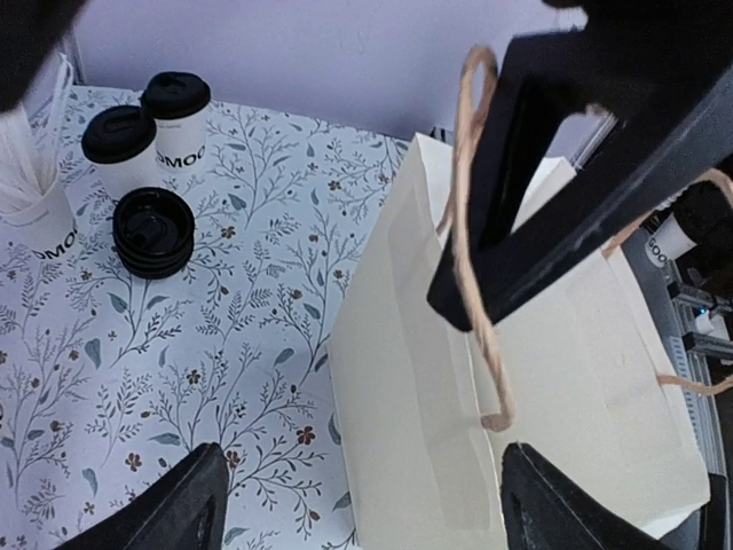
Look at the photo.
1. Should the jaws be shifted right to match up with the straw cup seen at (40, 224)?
no
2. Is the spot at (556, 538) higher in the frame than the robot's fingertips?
no
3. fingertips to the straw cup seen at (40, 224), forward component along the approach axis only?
approximately 232 mm
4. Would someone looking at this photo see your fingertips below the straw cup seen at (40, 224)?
yes
